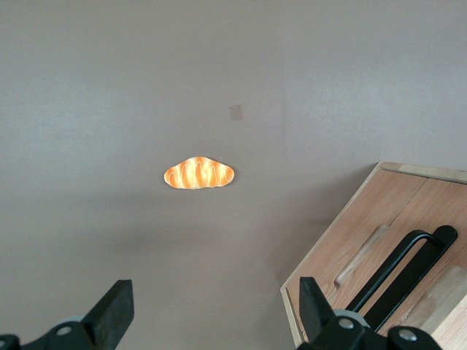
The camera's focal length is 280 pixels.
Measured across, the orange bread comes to 2.4 inches.
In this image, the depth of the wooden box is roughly 17.6 inches.
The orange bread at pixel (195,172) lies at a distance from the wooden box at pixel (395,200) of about 13.7 inches.
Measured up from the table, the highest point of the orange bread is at 1.2 inches.
